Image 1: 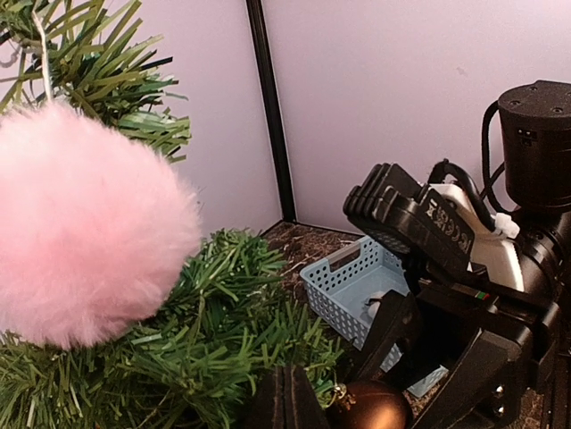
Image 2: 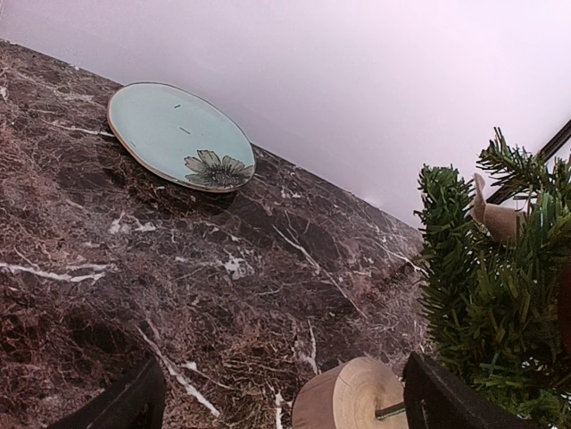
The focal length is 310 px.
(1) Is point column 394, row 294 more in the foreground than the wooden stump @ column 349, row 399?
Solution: no
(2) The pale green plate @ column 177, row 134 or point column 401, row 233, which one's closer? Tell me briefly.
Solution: The pale green plate @ column 177, row 134 is closer.
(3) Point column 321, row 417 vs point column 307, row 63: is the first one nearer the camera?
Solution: yes
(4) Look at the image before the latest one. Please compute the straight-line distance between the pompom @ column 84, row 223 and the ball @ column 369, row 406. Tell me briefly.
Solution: Straight line: 12.8 centimetres.
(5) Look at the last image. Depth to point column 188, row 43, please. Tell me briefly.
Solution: Its depth is about 37.3 centimetres.
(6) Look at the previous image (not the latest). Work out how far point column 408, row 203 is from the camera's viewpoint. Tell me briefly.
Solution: I'd say 9.5 centimetres.
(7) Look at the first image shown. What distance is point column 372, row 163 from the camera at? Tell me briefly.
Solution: Estimated at 73.6 centimetres.
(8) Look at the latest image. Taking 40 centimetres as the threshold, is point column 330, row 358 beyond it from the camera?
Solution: no
